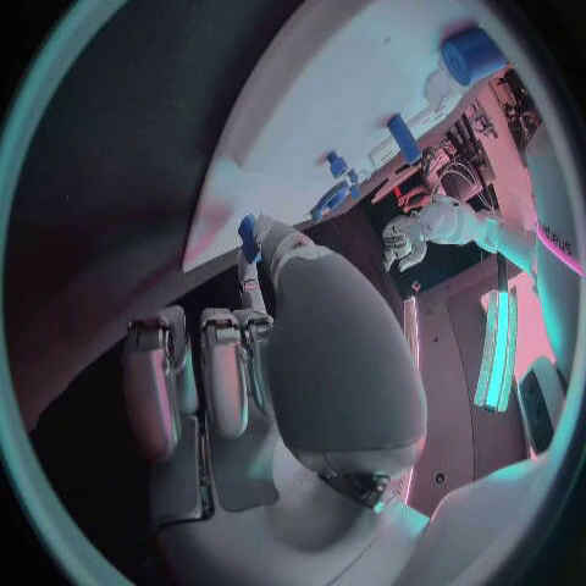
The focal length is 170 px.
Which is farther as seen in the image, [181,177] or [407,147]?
[407,147]

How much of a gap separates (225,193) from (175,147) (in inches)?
1.81

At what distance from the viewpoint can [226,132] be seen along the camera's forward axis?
6.0cm

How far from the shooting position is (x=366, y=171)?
27.5cm

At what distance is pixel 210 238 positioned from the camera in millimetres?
136

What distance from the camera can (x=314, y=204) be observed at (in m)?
0.272

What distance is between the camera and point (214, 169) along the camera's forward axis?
0.238ft

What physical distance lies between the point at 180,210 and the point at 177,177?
0.025m

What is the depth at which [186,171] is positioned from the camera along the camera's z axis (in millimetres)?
66

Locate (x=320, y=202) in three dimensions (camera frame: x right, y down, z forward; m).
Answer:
(0.055, -0.125, 0.263)

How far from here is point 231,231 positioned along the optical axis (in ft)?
0.507

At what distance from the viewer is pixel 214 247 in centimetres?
15.7

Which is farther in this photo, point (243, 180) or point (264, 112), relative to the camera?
point (243, 180)

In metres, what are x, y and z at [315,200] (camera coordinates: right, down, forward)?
(0.045, -0.122, 0.253)

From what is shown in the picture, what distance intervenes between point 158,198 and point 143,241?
30 millimetres

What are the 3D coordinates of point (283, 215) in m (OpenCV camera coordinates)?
(-0.006, -0.088, 0.222)

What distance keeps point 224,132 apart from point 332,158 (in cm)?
8.3

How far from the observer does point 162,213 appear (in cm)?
7.5

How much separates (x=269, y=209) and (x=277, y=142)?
0.342 ft

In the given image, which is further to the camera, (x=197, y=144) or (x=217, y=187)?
(x=217, y=187)

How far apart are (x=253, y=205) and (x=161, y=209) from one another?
82mm
